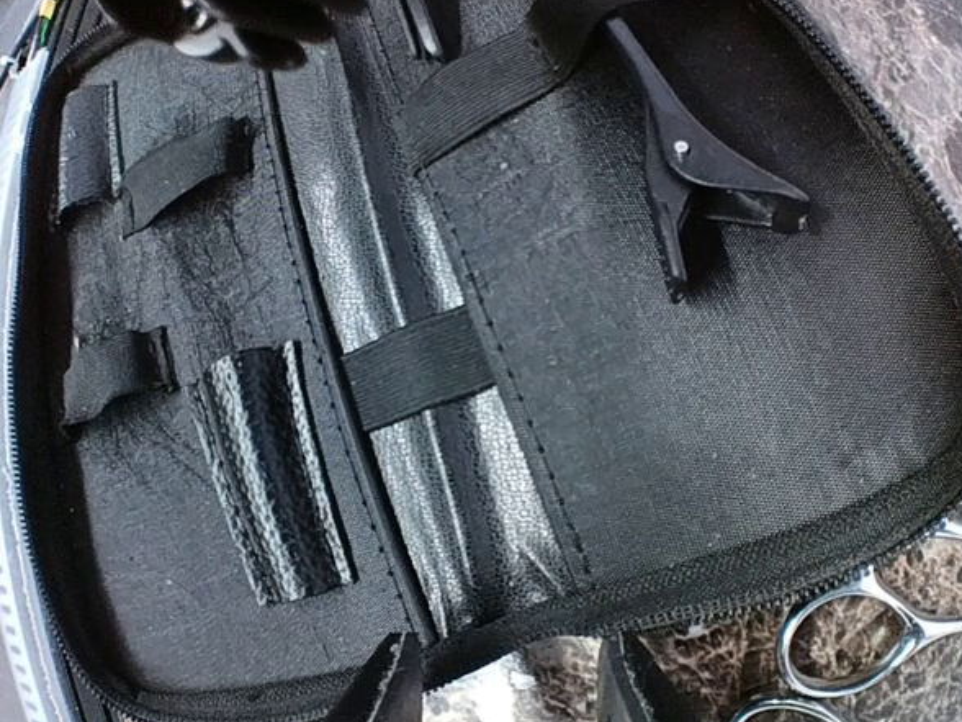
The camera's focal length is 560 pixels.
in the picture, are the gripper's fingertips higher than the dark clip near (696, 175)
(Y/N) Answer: N
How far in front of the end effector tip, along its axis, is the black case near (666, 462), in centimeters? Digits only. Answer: 1.9
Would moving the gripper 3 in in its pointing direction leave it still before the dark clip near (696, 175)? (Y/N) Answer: N
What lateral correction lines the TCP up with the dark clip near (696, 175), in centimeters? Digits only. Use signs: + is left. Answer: -3.1
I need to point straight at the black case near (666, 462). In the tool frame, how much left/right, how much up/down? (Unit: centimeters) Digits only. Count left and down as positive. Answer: [-2.8, -3.1]
